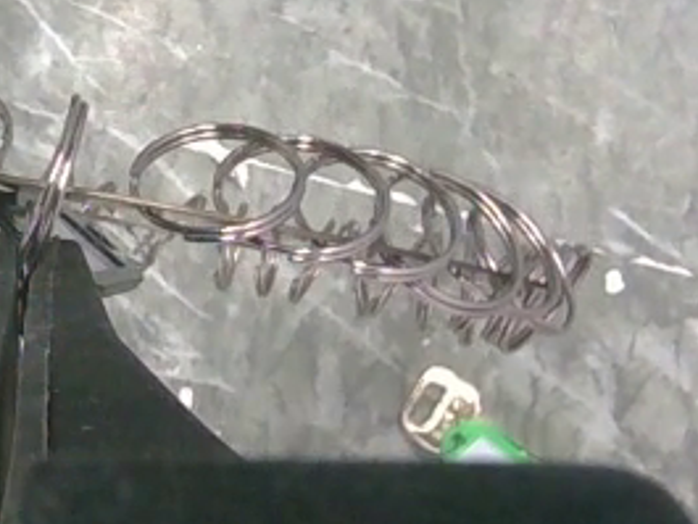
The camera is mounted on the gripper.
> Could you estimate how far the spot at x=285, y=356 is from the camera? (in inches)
15.7
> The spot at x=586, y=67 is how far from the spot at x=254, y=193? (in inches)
4.6
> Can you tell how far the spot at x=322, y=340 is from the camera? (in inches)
15.6
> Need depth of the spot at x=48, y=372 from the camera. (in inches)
3.7
